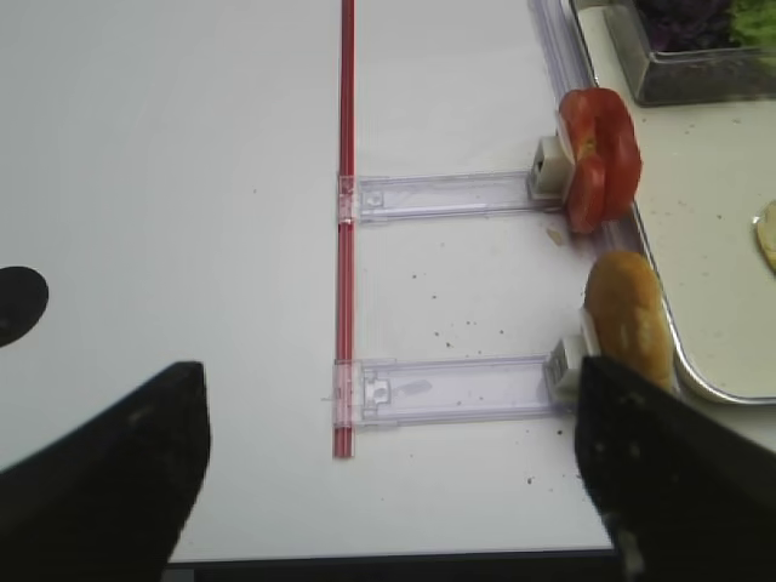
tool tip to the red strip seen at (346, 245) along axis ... 10.6 inches
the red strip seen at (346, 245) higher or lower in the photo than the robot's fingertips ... higher
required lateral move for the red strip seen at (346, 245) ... left
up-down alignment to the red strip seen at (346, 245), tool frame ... 2.5 inches down
